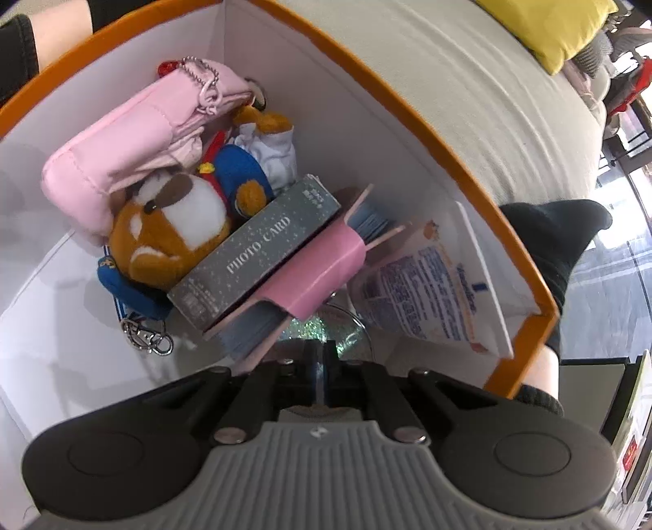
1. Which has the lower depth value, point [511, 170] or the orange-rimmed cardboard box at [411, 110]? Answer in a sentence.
The orange-rimmed cardboard box at [411, 110] sits closer.
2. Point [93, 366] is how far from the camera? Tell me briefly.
About 14.9 cm from the camera.
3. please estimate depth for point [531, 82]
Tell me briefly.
31.2 cm, roughly.
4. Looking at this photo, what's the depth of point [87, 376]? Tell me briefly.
Depth: 14.6 cm.
